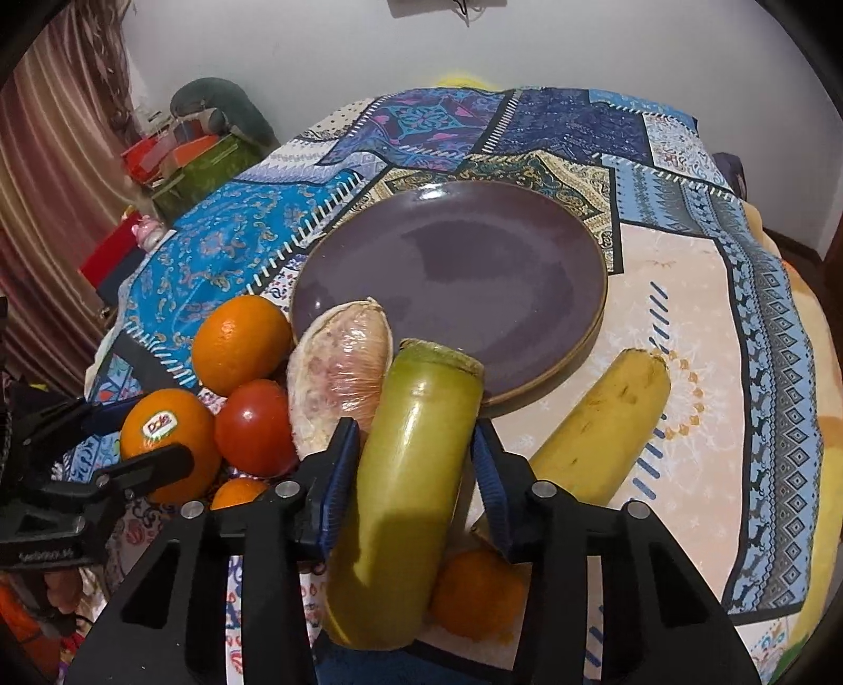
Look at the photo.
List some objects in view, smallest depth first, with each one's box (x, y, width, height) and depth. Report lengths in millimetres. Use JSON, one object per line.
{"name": "orange fruit", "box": [430, 549, 96, 92], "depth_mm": 80}
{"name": "yellow cylindrical vegetable", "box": [324, 340, 159, 310], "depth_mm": 80}
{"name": "yellow cylindrical vegetable", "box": [530, 349, 141, 157], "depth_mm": 98}
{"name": "orange fruit", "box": [210, 477, 59, 33], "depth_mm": 116}
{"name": "red tomato", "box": [214, 379, 84, 99], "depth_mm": 126}
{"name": "peeled pomelo segment", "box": [287, 298, 106, 161], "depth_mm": 131}
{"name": "orange fruit", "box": [192, 295, 99, 102], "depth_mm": 149}
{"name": "dark purple plate", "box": [290, 181, 317, 225], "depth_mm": 190}
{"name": "green box", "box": [152, 134, 111, 90], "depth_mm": 1133}

